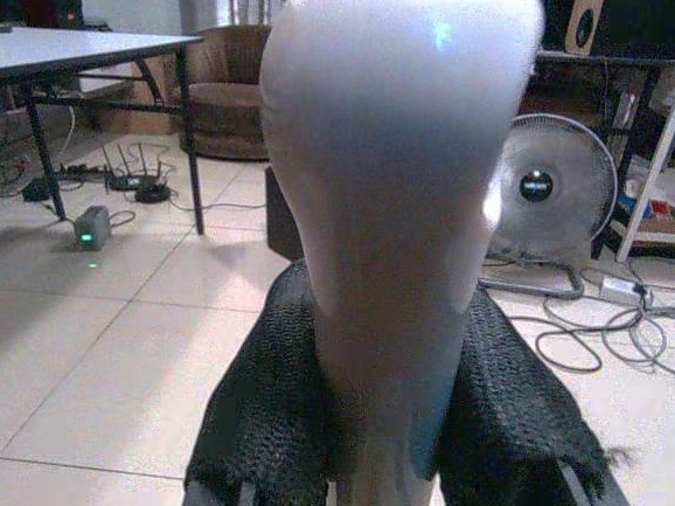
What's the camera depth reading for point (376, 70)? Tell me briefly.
Roughly 61 millimetres.
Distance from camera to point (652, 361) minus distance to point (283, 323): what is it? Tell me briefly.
Around 1071 millimetres, I think.
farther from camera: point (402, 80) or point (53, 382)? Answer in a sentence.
Point (53, 382) is more distant.
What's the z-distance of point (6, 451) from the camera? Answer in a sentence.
Point (6, 451) sits about 849 millimetres away.
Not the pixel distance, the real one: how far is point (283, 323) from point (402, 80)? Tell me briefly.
Straight line: 37 millimetres.
